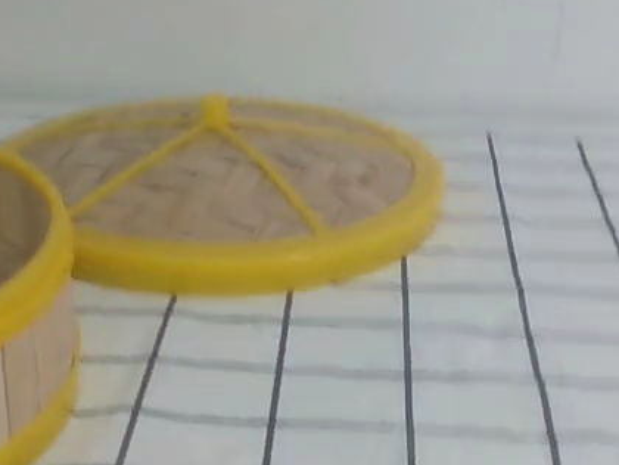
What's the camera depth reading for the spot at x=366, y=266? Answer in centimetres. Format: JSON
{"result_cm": 58.7}

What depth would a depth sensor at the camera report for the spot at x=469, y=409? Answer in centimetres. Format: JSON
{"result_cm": 48.1}

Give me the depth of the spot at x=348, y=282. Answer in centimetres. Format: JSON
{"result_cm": 57.8}

